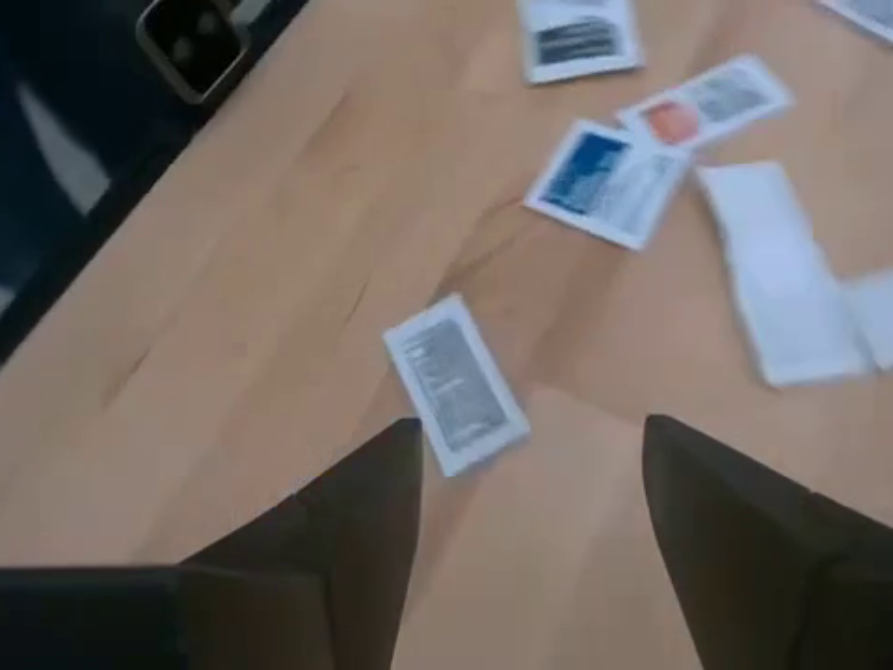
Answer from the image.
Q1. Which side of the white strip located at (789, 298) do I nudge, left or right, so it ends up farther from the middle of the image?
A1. Left

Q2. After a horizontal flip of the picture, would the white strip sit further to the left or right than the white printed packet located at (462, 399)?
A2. Left

